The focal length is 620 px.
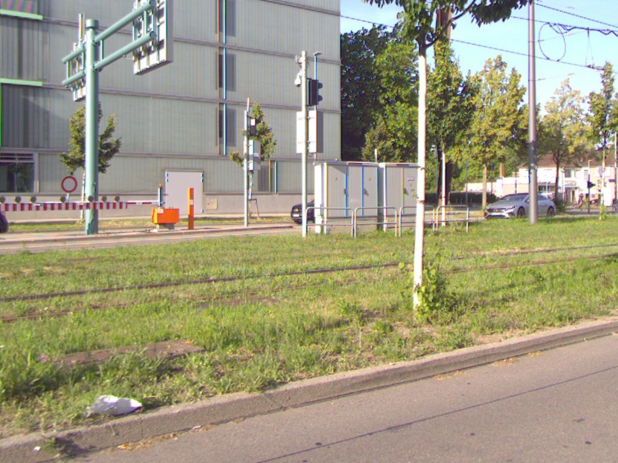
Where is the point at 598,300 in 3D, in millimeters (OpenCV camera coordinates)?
(3502, 795, 7759)

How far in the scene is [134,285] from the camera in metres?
8.78

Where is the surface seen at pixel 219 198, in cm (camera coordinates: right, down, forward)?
(-601, -213, 4093)

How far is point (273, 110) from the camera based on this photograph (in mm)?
43206

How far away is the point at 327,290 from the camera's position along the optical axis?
8.38 m

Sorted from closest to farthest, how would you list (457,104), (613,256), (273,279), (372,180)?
1. (273,279)
2. (613,256)
3. (372,180)
4. (457,104)

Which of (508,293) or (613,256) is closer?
(508,293)

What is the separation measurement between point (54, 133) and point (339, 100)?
82.8ft

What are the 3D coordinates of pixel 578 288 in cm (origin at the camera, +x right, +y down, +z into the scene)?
(355, 71, 840)

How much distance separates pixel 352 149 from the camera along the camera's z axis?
49876 millimetres

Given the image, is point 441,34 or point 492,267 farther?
point 492,267

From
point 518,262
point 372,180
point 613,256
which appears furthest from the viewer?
point 372,180

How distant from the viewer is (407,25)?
20.6 feet

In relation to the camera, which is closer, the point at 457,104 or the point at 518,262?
the point at 518,262

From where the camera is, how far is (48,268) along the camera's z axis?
10.7m

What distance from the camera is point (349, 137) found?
2140 inches

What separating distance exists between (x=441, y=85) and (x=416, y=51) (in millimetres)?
15418

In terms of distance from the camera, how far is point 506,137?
47571 mm

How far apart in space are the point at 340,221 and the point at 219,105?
23.5 metres

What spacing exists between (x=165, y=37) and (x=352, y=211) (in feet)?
24.6

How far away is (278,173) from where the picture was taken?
43.8 meters

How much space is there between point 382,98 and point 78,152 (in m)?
29.1

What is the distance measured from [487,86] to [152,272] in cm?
4138
